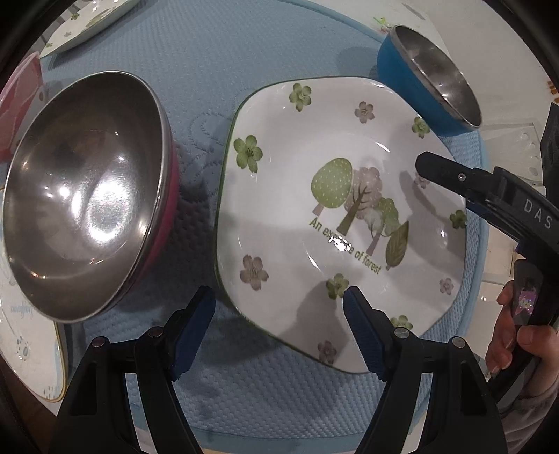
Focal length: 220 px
Using depth, how far is pixel [193, 287] from pixel [200, 194]?
0.058 m.

How much distance separates the camera from pixel [193, 287]?
0.123 m.

Distance from camera to pixel [414, 321] minus distance to pixel [108, 210]: what is it?
0.022 m.

What's the z-distance of pixel [200, 194] from the camera?
0.127 m.

How far is pixel [370, 62] located from pixel [290, 223]?
0.215 m.

From pixel [167, 339], how far is pixel [108, 210]?
0.095 m.

